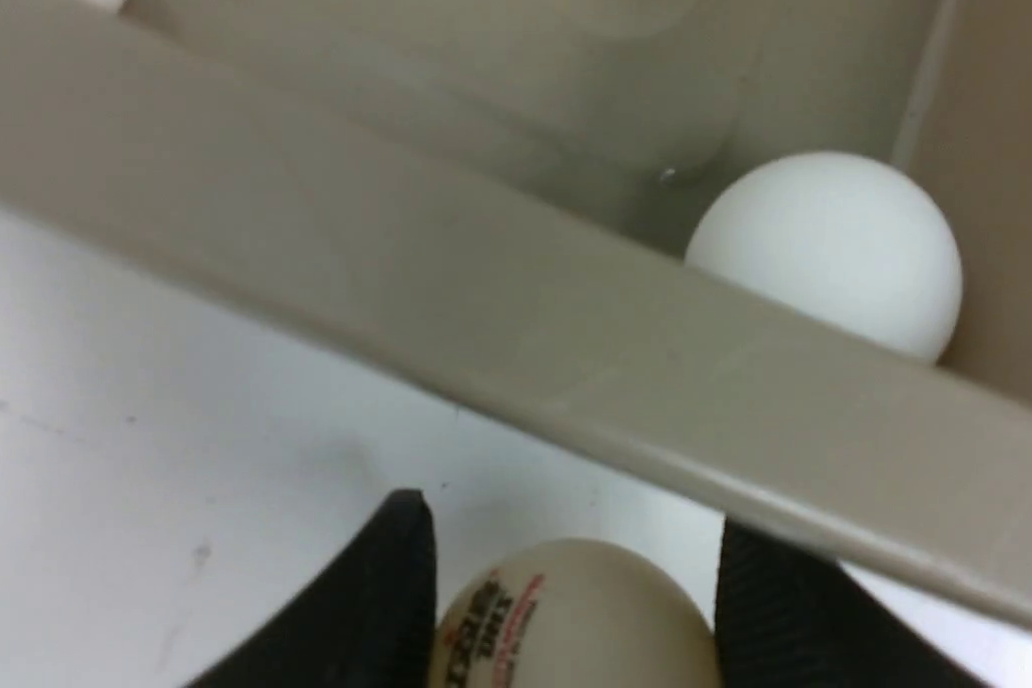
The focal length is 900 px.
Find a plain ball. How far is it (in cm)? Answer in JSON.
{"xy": [575, 616], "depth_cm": 9.8}
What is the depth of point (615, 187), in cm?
14.0
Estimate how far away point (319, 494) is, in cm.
13.6
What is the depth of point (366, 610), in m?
0.087
